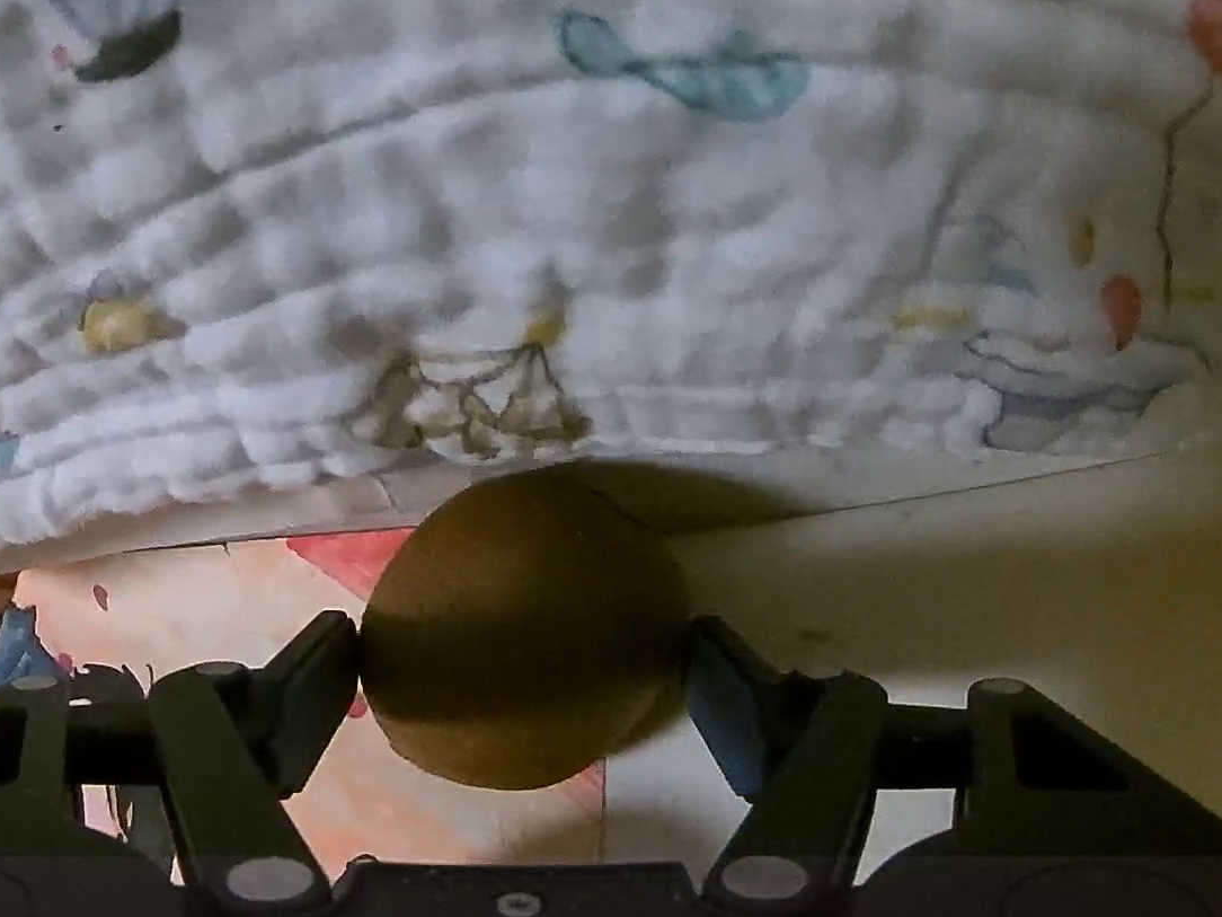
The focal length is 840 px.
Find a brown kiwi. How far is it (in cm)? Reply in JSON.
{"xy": [524, 631], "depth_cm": 12.5}
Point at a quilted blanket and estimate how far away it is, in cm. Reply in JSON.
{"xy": [143, 80], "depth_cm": 7.3}
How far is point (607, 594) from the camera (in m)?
0.129
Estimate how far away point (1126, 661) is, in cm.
12.8
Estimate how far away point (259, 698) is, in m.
0.100
